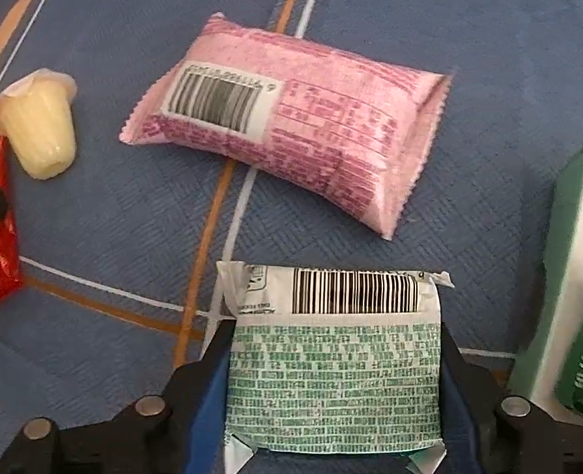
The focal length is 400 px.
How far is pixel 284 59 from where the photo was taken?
120mm

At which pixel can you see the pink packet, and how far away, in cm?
(281, 122), 11.7 cm

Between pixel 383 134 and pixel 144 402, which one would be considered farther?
pixel 383 134

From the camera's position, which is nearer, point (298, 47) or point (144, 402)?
point (144, 402)

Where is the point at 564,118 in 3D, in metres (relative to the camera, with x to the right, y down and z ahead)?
(0.111, -0.048, 0.131)

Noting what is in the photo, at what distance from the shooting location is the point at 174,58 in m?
0.168

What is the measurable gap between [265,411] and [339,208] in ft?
0.239

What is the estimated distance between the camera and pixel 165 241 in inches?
5.73

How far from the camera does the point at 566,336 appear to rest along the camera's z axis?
0.357ft

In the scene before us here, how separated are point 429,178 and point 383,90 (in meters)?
0.037

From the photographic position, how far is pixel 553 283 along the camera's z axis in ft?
0.323

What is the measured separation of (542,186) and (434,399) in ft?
0.295

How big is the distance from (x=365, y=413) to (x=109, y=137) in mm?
150

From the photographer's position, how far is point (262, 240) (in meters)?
0.140

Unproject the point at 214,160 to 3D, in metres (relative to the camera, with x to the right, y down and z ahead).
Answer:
(-0.030, -0.029, 0.151)

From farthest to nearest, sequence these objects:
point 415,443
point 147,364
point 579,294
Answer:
1. point 147,364
2. point 579,294
3. point 415,443

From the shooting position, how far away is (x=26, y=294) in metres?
0.150

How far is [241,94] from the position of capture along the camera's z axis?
12.0cm
